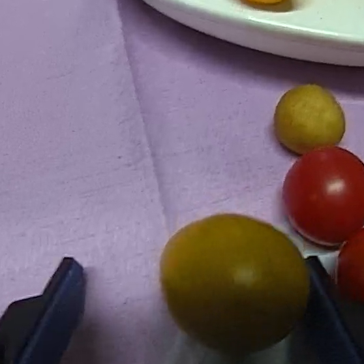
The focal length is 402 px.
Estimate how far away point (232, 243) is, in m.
0.095
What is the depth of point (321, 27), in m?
0.195
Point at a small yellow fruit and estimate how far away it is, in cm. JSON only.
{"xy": [310, 118], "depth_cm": 13.5}
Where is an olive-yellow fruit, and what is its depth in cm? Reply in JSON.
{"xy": [235, 282], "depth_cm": 9.0}
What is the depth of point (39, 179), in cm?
14.6
